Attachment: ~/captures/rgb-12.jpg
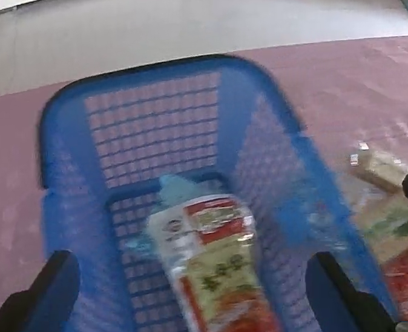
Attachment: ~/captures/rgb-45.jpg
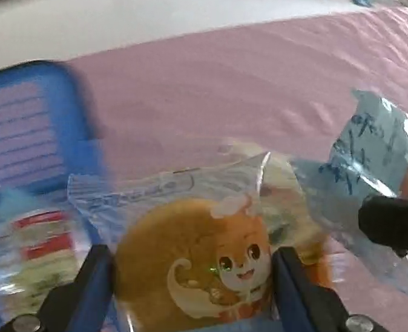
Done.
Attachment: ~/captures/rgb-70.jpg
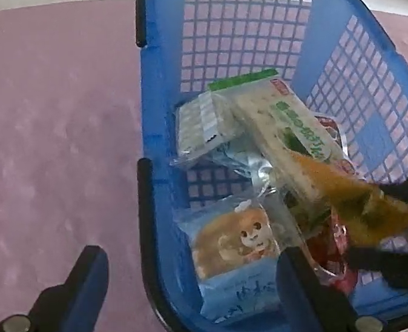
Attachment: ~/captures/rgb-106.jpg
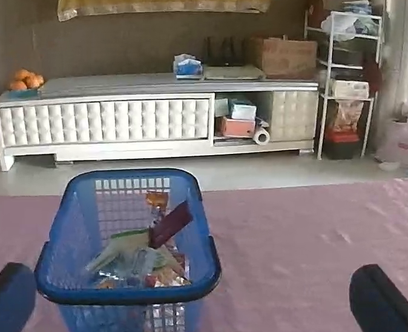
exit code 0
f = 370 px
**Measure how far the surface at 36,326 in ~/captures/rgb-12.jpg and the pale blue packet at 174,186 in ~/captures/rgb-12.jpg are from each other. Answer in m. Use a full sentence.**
Between the surface at 36,326 in ~/captures/rgb-12.jpg and the pale blue packet at 174,186 in ~/captures/rgb-12.jpg, the distance is 0.244 metres.

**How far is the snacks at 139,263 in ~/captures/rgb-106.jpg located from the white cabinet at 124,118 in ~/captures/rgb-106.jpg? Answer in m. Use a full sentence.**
The actual distance between the snacks at 139,263 in ~/captures/rgb-106.jpg and the white cabinet at 124,118 in ~/captures/rgb-106.jpg is close to 1.393 metres.

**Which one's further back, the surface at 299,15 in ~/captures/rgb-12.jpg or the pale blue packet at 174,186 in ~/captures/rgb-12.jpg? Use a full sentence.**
Of the surface at 299,15 in ~/captures/rgb-12.jpg and the pale blue packet at 174,186 in ~/captures/rgb-12.jpg, the more remote from the camera is the surface at 299,15 in ~/captures/rgb-12.jpg.

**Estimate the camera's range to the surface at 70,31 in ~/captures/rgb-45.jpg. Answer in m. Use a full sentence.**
The photo places the surface at 70,31 in ~/captures/rgb-45.jpg at a depth of 1.172 metres.

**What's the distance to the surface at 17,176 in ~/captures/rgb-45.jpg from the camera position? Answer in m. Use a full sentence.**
The depth at the surface at 17,176 in ~/captures/rgb-45.jpg is 0.307 metres.

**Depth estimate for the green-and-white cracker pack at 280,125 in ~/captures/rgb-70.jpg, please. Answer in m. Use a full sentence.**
From the look of it, the green-and-white cracker pack at 280,125 in ~/captures/rgb-70.jpg is 0.264 metres from the camera.

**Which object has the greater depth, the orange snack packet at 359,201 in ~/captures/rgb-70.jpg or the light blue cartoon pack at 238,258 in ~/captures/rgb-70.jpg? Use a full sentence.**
From the camera's viewpoint, the farther of the orange snack packet at 359,201 in ~/captures/rgb-70.jpg and the light blue cartoon pack at 238,258 in ~/captures/rgb-70.jpg is the light blue cartoon pack.

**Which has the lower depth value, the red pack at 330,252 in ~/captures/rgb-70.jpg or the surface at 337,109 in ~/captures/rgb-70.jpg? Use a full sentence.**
When the red pack at 330,252 in ~/captures/rgb-70.jpg and the surface at 337,109 in ~/captures/rgb-70.jpg are compared by distance to the camera, the closer is the red pack at 330,252 in ~/captures/rgb-70.jpg.

